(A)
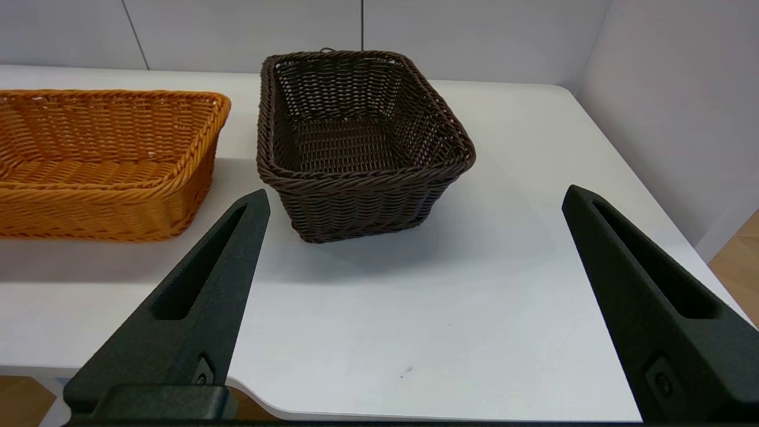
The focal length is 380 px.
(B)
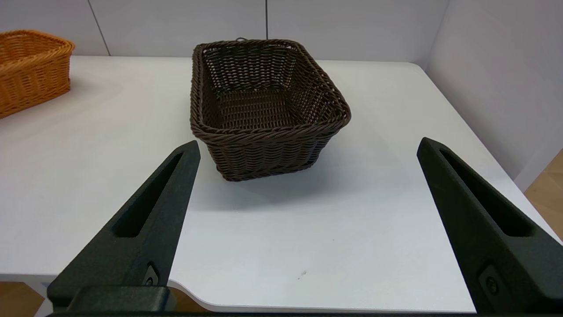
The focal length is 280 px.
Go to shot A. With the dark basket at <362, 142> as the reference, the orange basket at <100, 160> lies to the left in the picture.
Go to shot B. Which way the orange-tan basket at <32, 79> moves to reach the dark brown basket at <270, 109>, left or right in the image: right.
